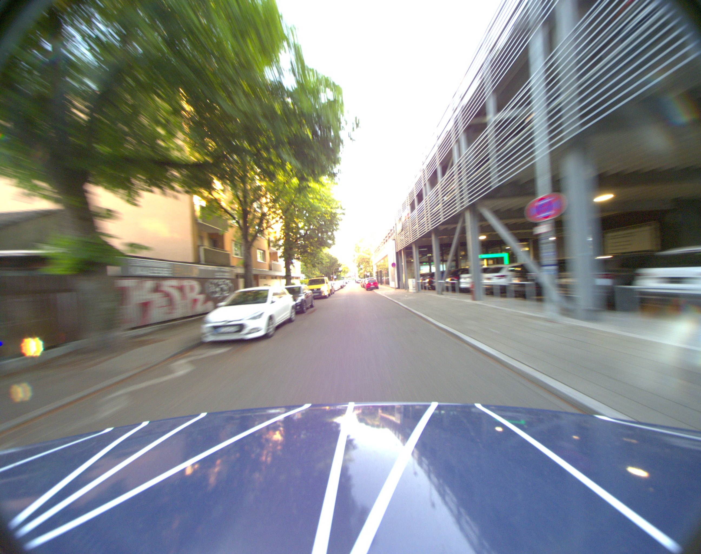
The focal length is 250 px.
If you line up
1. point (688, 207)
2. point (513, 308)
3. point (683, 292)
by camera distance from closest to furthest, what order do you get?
1. point (683, 292)
2. point (513, 308)
3. point (688, 207)

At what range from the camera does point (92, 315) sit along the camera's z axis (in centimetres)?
580

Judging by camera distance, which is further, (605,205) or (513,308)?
(605,205)

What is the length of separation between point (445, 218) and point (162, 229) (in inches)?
661

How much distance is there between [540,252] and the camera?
2909cm

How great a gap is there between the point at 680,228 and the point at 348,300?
22.2m

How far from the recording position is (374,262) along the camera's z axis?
6302 cm

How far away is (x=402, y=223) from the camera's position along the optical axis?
24.1 m

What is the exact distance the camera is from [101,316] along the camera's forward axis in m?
5.87

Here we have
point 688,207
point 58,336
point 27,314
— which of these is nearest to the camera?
point 27,314

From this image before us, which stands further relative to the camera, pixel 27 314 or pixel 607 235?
pixel 607 235

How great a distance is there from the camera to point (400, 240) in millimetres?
26185

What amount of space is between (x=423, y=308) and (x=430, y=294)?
6.55 meters

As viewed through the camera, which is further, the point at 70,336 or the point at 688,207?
the point at 688,207

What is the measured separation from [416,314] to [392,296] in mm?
9482

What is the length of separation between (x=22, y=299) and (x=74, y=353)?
65.8 inches

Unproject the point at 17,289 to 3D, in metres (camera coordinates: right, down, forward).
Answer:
(-6.93, 0.20, 5.10)

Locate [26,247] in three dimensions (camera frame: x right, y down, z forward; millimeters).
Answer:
(-12794, -1256, 9685)

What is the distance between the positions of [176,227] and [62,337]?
11.0 meters

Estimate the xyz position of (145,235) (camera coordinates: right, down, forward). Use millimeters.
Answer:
(-12601, -2698, 15049)

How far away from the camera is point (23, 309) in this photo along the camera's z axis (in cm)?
522

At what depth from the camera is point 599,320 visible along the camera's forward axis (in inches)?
225

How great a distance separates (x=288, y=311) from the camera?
29.5ft
